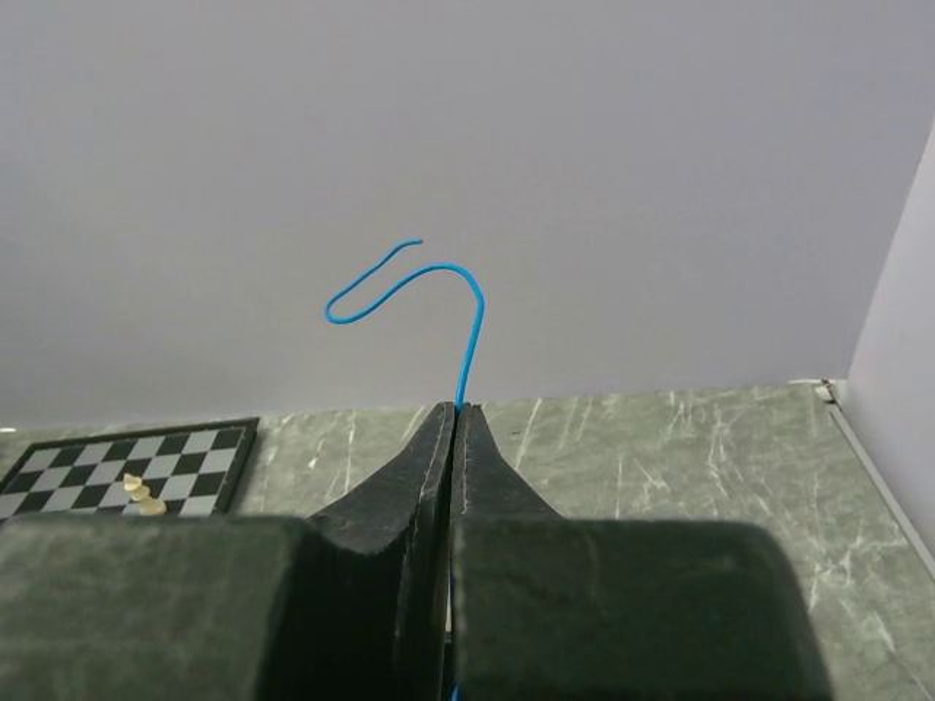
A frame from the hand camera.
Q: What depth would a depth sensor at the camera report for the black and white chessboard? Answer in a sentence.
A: Along the camera's viewing axis, the black and white chessboard is 67.7cm out.
